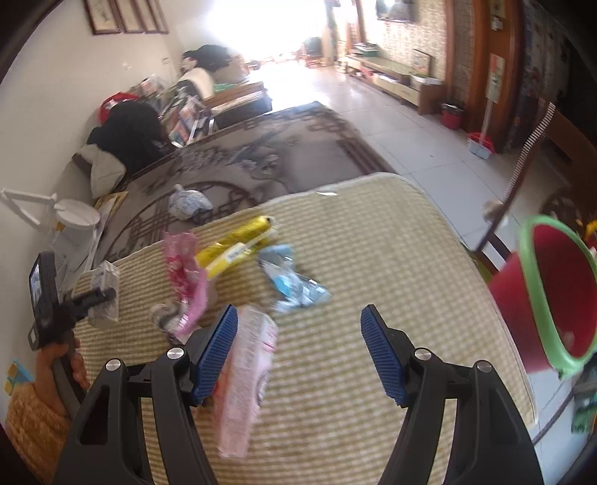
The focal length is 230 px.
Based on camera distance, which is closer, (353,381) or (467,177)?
(353,381)

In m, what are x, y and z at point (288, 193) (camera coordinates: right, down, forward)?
(-0.018, -0.098, 0.379)

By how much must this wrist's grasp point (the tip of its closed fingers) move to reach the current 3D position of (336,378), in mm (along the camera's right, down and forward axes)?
(39, 97, 84)

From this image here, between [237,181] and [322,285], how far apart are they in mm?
278

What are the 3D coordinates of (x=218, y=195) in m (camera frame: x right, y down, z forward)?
(-0.156, -0.109, 0.418)

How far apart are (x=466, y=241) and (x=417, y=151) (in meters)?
0.904

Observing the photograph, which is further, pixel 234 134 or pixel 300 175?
pixel 234 134

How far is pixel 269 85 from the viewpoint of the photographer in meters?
3.143

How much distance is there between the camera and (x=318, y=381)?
0.216m

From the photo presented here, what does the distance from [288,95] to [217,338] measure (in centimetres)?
340.8

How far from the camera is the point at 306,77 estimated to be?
10.329ft

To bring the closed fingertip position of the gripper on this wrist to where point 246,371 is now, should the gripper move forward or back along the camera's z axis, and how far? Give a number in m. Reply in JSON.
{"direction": "forward", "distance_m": 0.060}

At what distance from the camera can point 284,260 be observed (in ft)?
0.891

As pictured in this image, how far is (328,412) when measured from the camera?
0.638ft

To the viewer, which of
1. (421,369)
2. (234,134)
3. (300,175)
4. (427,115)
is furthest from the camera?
(427,115)

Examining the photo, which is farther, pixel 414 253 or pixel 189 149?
pixel 189 149

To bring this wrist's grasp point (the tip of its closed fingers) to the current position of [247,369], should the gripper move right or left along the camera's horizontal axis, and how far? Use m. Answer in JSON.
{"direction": "left", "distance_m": 0.049}

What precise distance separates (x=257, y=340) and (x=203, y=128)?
1.544 m

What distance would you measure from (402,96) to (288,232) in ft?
8.964

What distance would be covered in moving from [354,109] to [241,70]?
5.701 ft

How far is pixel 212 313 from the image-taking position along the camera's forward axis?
28.0cm

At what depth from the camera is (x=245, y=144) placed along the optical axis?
51.5 cm

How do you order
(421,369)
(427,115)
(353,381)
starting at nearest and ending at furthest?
1. (421,369)
2. (353,381)
3. (427,115)

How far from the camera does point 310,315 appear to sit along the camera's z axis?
0.849 feet

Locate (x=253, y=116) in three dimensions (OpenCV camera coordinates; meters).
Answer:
(-0.407, -1.209, 1.770)

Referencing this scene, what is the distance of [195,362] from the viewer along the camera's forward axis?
0.073m

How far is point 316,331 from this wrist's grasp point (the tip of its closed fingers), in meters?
0.130
